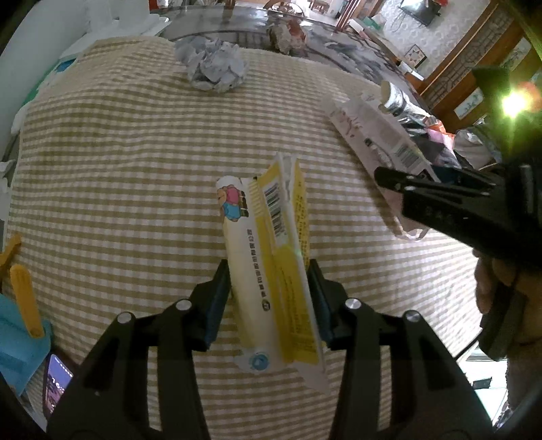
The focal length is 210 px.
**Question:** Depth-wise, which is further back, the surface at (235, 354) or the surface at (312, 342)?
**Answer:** the surface at (235, 354)

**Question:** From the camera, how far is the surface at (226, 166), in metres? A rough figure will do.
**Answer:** about 0.17 m

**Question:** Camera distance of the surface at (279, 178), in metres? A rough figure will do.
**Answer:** about 0.11 m

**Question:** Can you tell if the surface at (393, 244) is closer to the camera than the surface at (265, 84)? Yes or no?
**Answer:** yes

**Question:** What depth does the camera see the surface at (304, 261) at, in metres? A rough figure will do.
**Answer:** about 0.10 m

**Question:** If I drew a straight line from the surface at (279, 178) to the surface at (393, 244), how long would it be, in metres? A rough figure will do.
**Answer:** about 0.15 m

